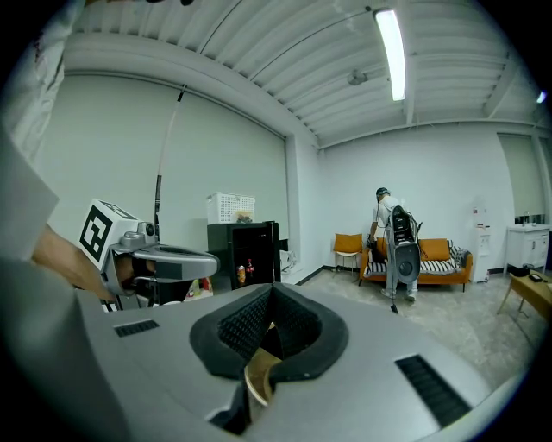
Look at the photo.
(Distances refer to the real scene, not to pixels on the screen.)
### Please give distance of point (x=349, y=235) from point (x=291, y=105).
About 2.51 m.

### For my depth test, please say which of point (x=210, y=109) and point (x=349, y=235) is the farther object.
Point (x=349, y=235).

### Point (x=338, y=138) and point (x=281, y=163): distance?
About 1.48 m.

### i need the depth for point (x=288, y=273)
About 1.65 m.

### Say how far point (x=288, y=273) is from point (x=210, y=109).
About 2.30 m.

### what depth is point (x=338, y=138) at
About 2.36 m.

